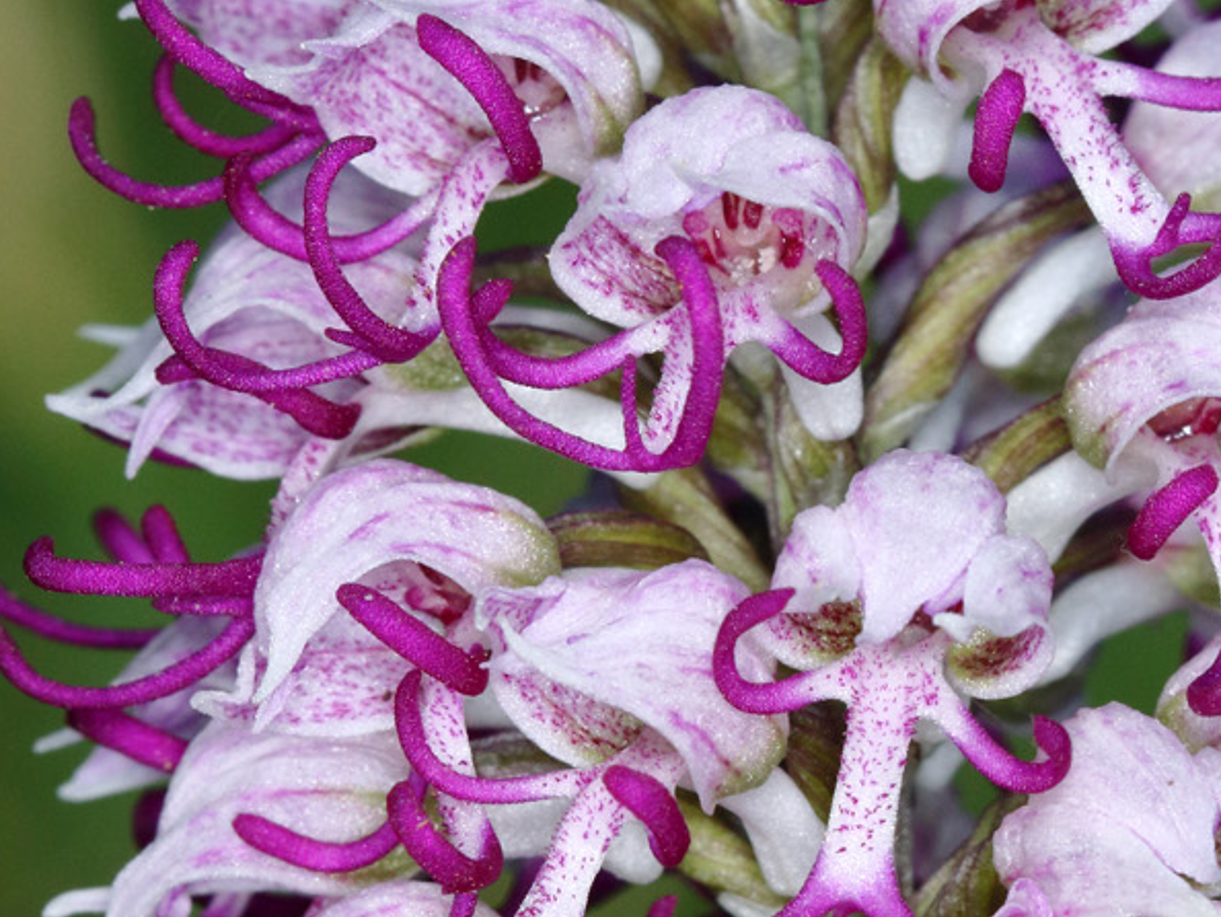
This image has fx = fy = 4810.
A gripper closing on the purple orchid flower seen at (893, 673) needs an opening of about 1.0 cm.
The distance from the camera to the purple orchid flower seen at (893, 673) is 13.9 cm.
